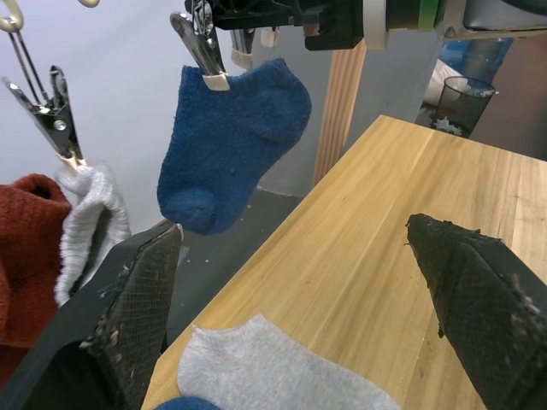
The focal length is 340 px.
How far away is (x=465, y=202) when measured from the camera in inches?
17.57

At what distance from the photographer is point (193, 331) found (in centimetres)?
29.8

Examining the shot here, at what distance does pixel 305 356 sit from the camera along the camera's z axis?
0.937 ft

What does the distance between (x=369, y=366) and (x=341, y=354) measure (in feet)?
0.080

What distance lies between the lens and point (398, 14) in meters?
0.166

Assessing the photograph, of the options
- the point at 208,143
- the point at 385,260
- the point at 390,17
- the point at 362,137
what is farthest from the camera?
the point at 362,137

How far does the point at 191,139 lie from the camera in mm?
240

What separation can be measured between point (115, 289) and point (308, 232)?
0.339 meters

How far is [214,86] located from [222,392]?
225 mm

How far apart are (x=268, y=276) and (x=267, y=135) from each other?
0.524 feet

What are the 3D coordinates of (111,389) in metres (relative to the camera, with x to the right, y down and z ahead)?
(-0.030, 0.034, 0.062)

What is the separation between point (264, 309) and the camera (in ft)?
1.051

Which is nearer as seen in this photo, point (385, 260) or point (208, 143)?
point (208, 143)

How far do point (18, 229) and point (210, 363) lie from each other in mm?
174

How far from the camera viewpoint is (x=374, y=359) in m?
0.286

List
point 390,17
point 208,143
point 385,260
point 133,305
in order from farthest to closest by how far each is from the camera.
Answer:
point 385,260
point 208,143
point 390,17
point 133,305

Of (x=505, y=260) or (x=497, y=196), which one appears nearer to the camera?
(x=505, y=260)

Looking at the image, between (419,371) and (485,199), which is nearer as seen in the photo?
(419,371)

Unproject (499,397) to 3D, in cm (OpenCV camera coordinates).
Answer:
(4.6, 3.9, 6.7)

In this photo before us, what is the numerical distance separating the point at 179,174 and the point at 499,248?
0.717 ft

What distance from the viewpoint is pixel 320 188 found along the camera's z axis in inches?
17.94

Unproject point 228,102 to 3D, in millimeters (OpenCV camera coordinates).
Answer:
(-30, -71, 232)

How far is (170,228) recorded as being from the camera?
0.097m
